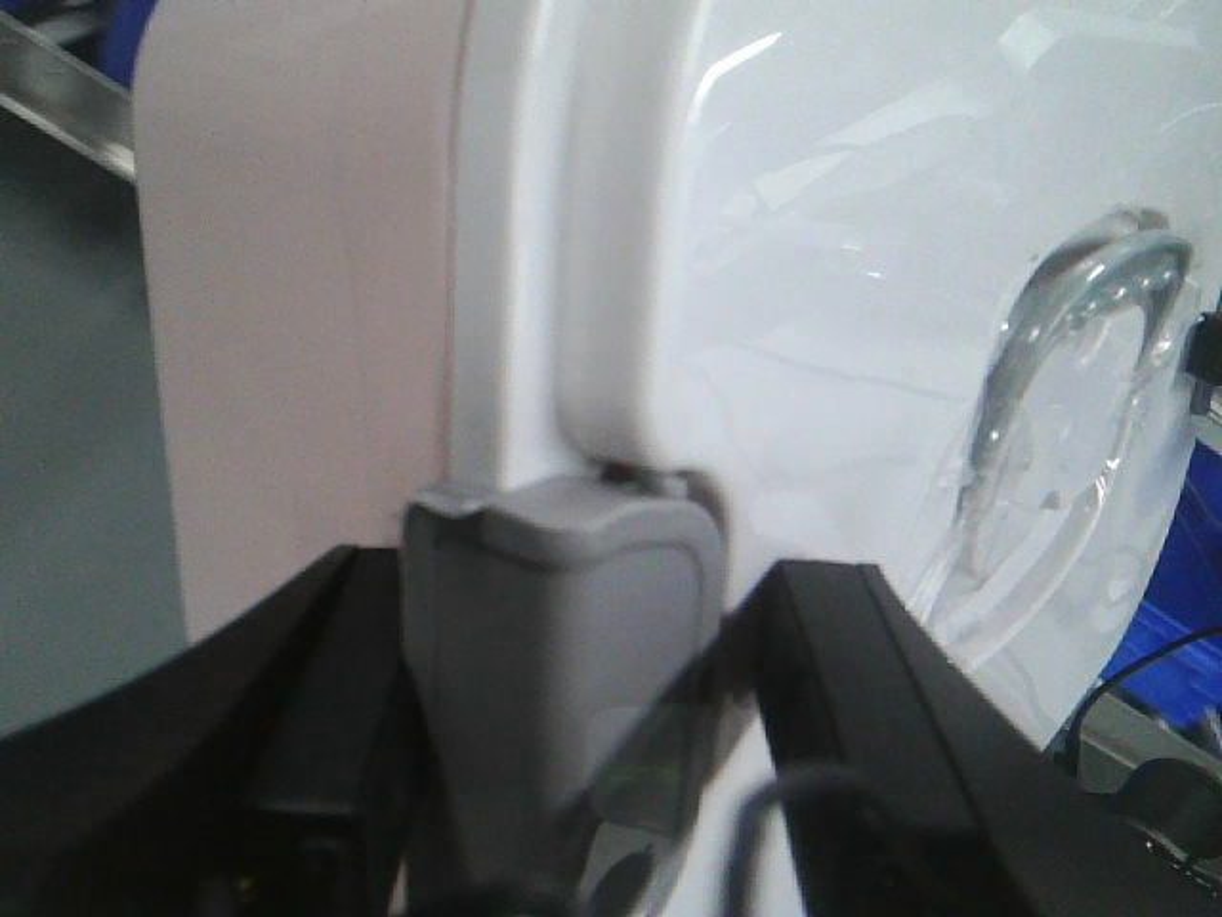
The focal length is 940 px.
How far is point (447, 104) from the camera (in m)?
0.09
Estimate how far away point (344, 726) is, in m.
0.08
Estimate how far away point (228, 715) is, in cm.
7.7
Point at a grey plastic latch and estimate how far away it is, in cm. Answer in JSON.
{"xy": [562, 600], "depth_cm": 8.7}
